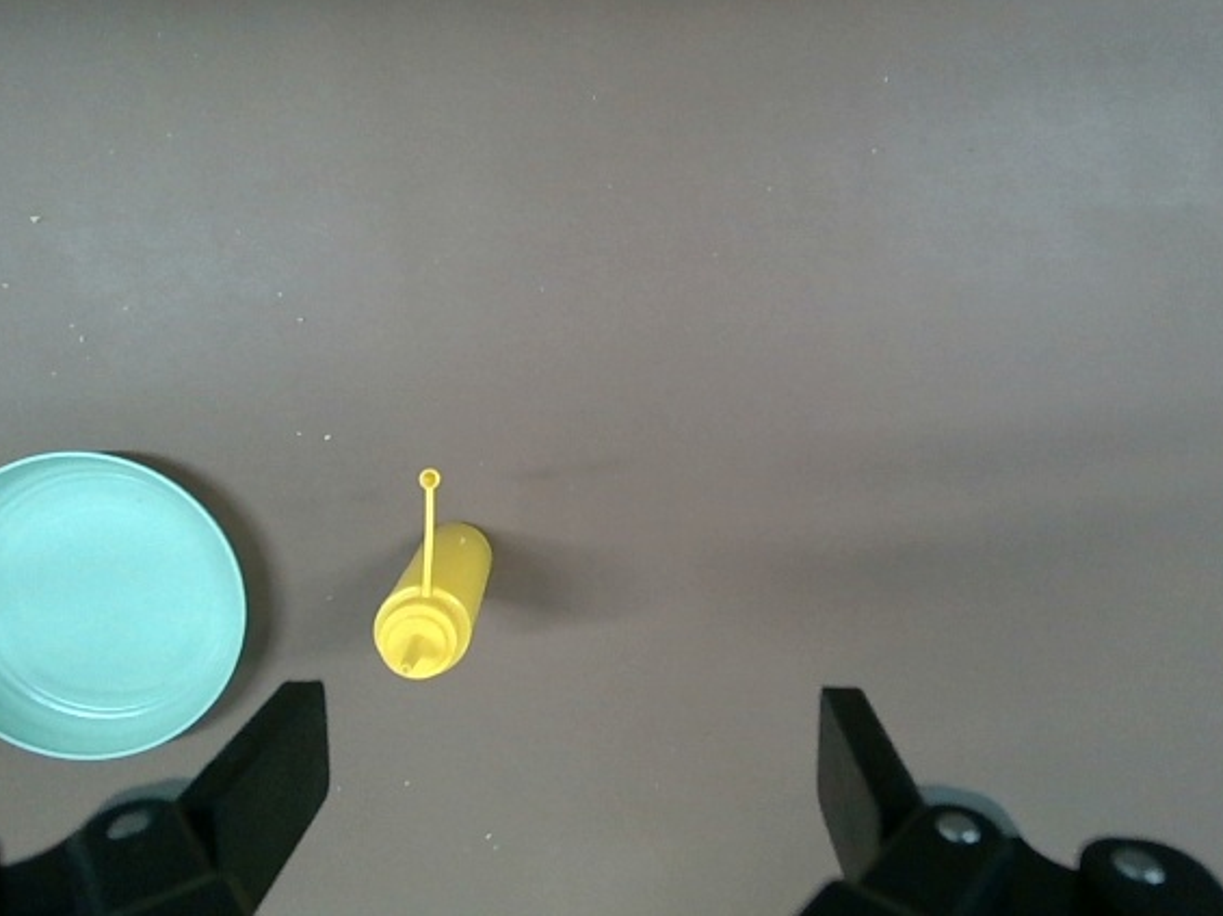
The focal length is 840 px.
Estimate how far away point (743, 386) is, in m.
0.552
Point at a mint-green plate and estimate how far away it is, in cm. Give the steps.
Location: (91, 581)
Edge pixels: (93, 453), (93, 759)
Span in pixels = 759 - 453 = 306 px
Actual span ≈ 19.8 cm
Depth = focal length × actual span / span in pixels = 840 × 19.8 / 306 = 54.4 cm
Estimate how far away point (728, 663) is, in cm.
57.0
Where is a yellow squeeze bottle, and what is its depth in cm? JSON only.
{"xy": [423, 629], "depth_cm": 40.5}
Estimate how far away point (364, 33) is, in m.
0.518
